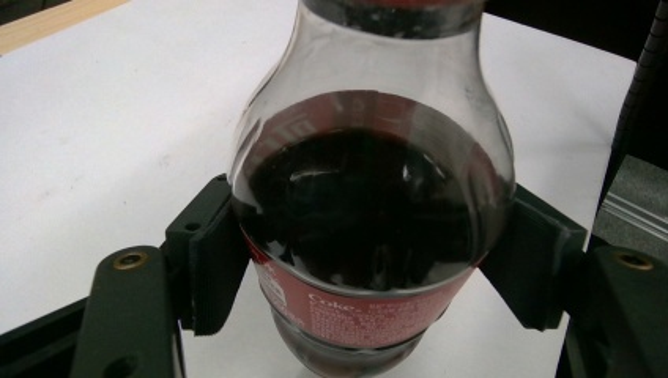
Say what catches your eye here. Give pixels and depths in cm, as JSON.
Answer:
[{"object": "bottle", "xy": [371, 229], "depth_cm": 6.7}]

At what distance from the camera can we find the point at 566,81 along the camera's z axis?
31.3 cm

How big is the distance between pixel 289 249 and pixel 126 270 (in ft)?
0.11

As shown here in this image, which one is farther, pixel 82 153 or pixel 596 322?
pixel 82 153

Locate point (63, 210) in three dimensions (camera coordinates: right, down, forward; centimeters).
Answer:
(-17.5, 1.4, 22.0)

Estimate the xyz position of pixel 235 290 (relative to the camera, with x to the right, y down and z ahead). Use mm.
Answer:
(-26, 27, 91)

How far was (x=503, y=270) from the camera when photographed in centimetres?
9.2

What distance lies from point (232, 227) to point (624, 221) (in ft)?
3.55

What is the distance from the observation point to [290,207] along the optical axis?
0.231 ft

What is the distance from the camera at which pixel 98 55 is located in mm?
317

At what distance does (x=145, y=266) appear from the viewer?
69 millimetres

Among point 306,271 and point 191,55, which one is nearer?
point 306,271

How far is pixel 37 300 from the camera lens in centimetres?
18.6

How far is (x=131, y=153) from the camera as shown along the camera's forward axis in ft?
0.82

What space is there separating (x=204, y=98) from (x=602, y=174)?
0.32m

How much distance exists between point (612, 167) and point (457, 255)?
26.2cm

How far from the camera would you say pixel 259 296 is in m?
0.20

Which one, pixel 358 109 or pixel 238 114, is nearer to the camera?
pixel 358 109
